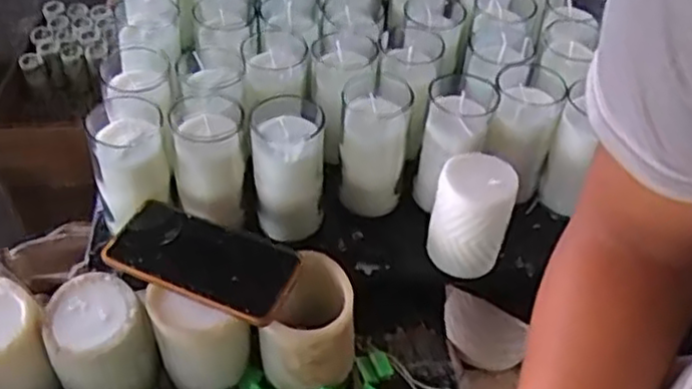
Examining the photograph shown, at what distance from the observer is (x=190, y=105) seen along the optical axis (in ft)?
2.109

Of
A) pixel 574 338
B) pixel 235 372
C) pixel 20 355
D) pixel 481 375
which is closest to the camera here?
pixel 574 338

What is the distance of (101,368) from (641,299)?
15.93 inches

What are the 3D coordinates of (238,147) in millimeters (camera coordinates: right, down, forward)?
(-94, -41, 622)

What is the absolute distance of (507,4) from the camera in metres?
0.835

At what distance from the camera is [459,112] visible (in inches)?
26.87

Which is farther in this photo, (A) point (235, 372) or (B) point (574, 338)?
(A) point (235, 372)

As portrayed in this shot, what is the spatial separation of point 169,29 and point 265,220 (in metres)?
0.229

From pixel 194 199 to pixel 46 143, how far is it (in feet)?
2.603

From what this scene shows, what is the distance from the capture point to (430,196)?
28.20 inches

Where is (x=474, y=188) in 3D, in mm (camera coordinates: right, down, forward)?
(112, -5, 628)

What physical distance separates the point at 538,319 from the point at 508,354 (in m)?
0.577

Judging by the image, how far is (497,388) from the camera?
3.367ft

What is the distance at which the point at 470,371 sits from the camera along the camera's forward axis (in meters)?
1.011

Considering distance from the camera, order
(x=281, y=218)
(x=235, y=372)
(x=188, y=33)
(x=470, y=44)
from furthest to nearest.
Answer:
(x=188, y=33) → (x=470, y=44) → (x=281, y=218) → (x=235, y=372)

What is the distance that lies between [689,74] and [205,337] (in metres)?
0.406

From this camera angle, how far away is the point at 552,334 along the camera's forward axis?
0.447m

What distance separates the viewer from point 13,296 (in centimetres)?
57.7

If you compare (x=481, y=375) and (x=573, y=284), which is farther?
(x=481, y=375)

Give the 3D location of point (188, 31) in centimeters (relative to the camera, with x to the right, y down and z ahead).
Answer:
(-19.0, -19.6, 85.7)

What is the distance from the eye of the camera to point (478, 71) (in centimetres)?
72.2

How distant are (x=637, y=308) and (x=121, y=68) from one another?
510 millimetres

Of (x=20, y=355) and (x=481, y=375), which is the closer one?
(x=20, y=355)
